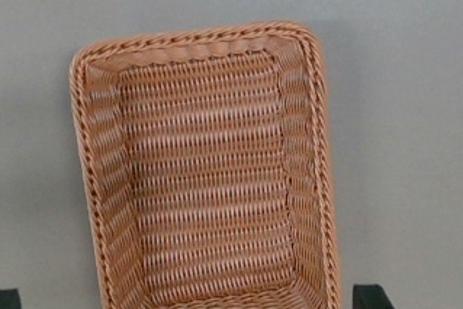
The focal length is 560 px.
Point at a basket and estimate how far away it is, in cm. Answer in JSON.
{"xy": [201, 122], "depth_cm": 60.4}
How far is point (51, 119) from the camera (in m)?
0.603
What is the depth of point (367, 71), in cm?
60.2
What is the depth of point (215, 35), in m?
0.540
